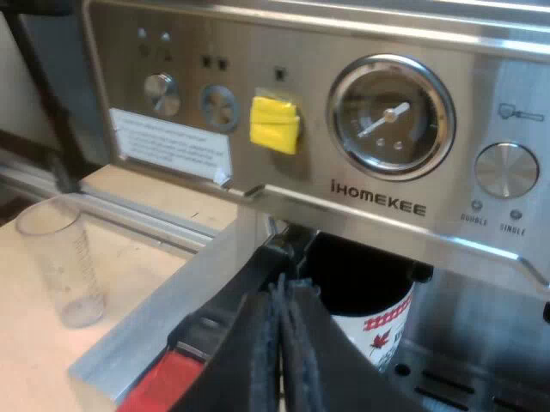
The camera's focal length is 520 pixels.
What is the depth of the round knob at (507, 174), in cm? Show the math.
Physical size ≈ 2.1 cm
Opposite edges: (507, 142), (507, 198)
Size in pixels = 198 - 142 = 56 px
Depth = focal length × physical size / size in pixels = 520 × 2.1 / 56 = 19.5 cm
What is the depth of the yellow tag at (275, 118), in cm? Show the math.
Physical size ≈ 2.2 cm
Opposite edges: (272, 150), (278, 97)
Size in pixels = √((278 - 272)² + (150 - 97)²) = 53 px
Depth = focal length × physical size / size in pixels = 520 × 2.2 / 53 = 21.6 cm
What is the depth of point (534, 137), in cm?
17.3
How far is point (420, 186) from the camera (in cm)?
20.2
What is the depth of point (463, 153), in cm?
18.7
